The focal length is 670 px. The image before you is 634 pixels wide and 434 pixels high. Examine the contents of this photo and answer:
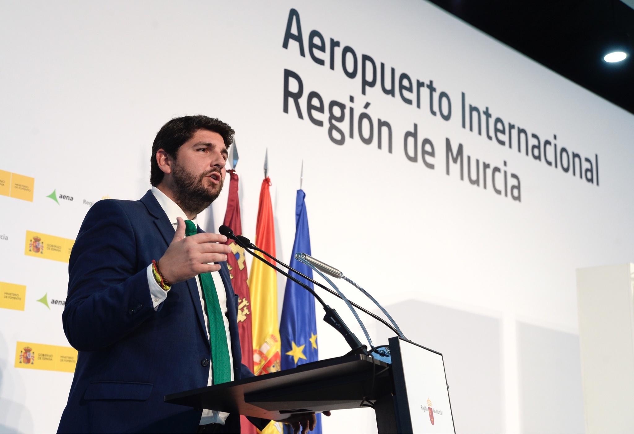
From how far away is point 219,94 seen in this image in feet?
13.2

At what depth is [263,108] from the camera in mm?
4215

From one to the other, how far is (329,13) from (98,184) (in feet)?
7.36

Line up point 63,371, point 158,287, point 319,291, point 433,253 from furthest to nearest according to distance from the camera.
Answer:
1. point 433,253
2. point 319,291
3. point 63,371
4. point 158,287

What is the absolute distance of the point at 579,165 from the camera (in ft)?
22.0

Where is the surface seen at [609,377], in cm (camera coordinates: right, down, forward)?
(201, 111, 465)

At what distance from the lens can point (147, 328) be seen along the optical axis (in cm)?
193

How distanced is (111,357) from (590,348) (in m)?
3.91

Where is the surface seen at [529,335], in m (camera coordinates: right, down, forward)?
(1.79, 1.00, 5.68)

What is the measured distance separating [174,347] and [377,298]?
273 cm

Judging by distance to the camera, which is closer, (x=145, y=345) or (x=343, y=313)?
(x=145, y=345)

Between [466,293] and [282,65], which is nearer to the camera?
[282,65]

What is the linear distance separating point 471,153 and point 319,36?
173cm

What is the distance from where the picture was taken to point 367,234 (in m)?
4.63

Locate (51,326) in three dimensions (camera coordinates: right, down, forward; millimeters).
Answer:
(-1197, 493, 3041)

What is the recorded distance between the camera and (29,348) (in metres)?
2.96

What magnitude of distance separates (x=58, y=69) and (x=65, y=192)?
622 mm

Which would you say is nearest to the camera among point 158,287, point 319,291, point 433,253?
point 158,287

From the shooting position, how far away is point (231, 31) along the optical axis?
416cm

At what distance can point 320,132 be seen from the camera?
4.51 metres

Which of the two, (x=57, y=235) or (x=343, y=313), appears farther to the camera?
(x=343, y=313)

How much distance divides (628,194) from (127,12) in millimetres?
5716

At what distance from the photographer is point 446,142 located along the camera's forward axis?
213 inches
